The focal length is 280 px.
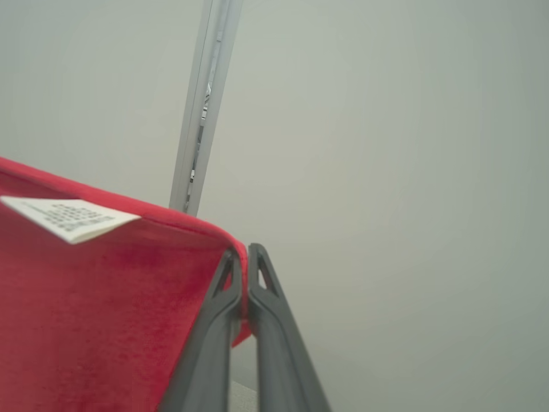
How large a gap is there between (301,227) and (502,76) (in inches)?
17.72

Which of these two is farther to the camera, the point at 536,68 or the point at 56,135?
the point at 56,135

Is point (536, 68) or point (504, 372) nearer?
point (536, 68)

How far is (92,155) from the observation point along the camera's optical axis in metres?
0.66

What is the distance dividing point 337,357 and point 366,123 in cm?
53.6

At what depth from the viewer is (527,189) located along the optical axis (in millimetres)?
560

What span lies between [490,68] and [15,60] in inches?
41.09

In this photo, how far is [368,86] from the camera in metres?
0.55

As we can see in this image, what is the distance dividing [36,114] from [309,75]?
0.69 metres

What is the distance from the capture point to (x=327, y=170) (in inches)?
23.58

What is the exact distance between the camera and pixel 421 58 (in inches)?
21.04

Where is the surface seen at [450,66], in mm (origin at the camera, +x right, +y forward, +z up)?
(313, 532, 249)

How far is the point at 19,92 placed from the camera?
2.104 feet

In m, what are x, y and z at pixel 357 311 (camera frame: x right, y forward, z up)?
(0.183, 0.661, -0.237)

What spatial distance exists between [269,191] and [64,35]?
1.989ft

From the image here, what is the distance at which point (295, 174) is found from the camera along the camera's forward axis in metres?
0.61

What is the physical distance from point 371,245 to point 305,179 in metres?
0.20

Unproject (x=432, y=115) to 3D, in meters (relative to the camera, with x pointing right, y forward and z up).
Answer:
(0.289, 0.554, 0.167)

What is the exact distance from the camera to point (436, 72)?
1.762 ft

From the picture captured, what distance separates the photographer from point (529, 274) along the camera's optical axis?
1.961 ft

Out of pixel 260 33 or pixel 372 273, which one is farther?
pixel 372 273
